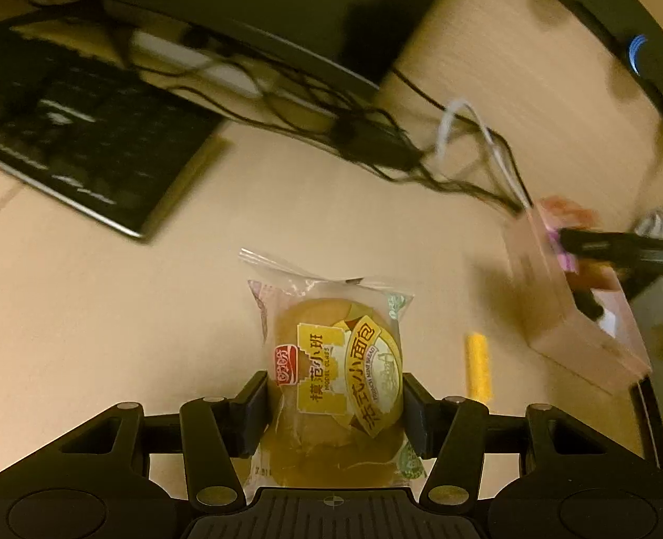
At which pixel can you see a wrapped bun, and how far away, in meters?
(339, 376), 0.129 meters

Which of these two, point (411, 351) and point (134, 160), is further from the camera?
point (411, 351)

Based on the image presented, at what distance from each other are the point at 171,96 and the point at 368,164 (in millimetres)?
222

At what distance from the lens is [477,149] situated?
476mm

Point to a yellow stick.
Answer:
(478, 366)

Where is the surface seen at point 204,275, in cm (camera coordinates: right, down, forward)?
(-7.9, 0.3, 24.0)

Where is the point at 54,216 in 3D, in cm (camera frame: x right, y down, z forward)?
(-17.6, -3.6, 20.7)

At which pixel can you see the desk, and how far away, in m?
[68, 308], 0.180 m

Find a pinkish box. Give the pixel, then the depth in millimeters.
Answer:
[572,308], 324 millimeters

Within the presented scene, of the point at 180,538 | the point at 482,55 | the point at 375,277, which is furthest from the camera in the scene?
the point at 482,55

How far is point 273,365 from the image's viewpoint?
0.131 metres

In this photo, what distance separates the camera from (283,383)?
12.8 cm

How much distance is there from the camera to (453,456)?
0.237 ft

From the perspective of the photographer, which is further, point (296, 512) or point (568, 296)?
point (568, 296)

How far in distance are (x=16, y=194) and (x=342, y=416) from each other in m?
0.247

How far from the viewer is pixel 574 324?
328 mm

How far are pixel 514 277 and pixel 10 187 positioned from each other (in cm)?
49.4

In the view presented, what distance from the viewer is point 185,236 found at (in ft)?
0.824

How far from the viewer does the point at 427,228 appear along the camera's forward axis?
0.403 meters

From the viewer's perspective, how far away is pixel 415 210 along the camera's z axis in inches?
16.34

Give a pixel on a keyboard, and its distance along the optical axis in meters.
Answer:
[52, 114], 0.212 meters

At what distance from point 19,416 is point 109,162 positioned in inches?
6.19
